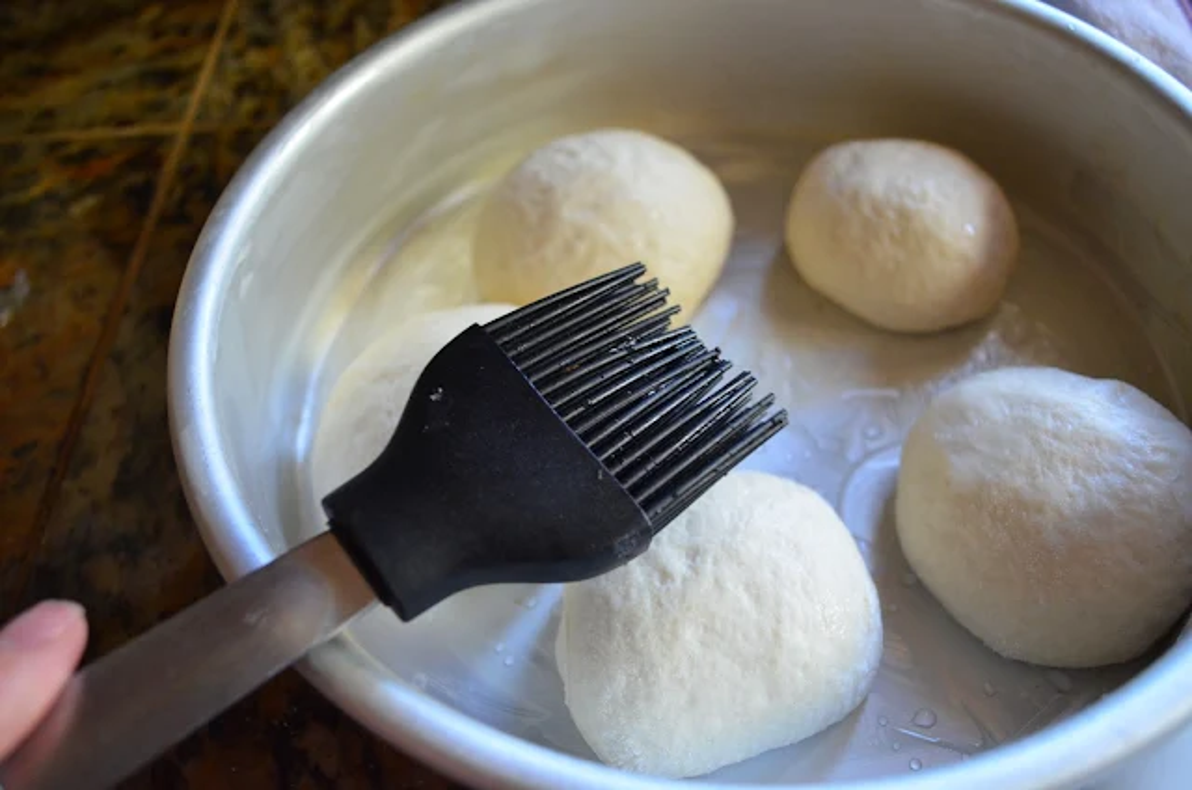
> From this photo, how wide is the dough ball at (723, 632)?
The breadth of the dough ball at (723, 632) is about 6.0 centimetres.
> Can you tell how far the brush head at (548, 448) is from the camera?
The range from the camera to the brush head at (548, 448) is 24.1 centimetres.
> How long do you think the brush head at (548, 448) is?
Along its longest axis, the brush head at (548, 448) measures 7.2 centimetres.
